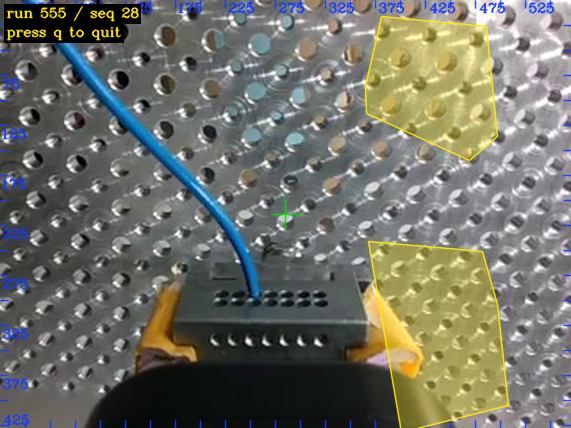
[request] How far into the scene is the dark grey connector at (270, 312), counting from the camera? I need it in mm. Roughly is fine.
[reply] Roughly 113 mm from the viewpoint.
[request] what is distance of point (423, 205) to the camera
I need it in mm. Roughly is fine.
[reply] Approximately 262 mm.
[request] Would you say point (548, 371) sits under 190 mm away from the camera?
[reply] No
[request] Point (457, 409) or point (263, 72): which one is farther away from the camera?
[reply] point (457, 409)
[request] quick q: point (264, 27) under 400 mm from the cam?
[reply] Yes
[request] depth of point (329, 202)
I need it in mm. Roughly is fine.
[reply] Somewhere near 261 mm.
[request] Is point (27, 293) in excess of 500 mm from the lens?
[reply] No
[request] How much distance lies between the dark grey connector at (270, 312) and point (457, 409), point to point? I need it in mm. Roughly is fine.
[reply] About 238 mm.
